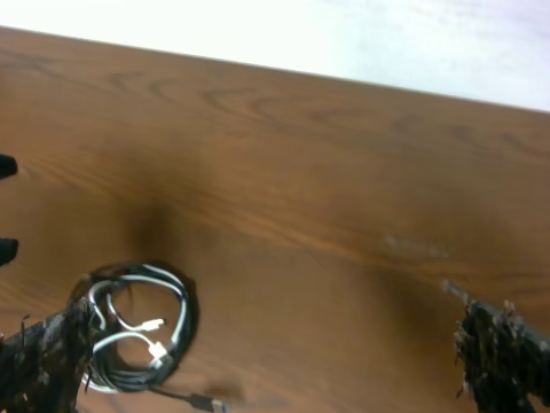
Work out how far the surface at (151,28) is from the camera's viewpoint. about 70.9 cm
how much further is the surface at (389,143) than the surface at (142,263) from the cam about 11.1 cm
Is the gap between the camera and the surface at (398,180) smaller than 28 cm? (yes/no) no
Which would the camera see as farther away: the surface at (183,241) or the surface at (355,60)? the surface at (355,60)
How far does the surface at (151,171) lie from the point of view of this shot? about 57.6 cm
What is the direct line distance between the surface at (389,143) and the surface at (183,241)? about 34.5 cm
